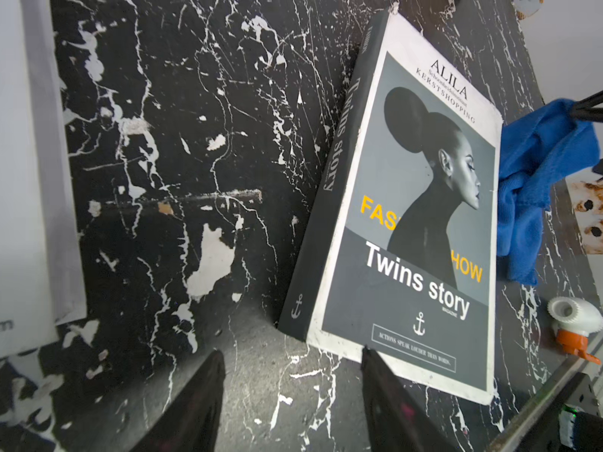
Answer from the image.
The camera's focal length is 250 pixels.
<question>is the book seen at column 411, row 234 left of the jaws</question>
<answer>No.</answer>
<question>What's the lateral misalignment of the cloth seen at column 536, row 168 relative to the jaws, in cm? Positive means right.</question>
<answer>28.7</answer>
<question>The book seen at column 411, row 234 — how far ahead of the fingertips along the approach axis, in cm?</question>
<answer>9.4</answer>
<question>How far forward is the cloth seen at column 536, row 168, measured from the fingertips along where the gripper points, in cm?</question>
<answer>23.3</answer>
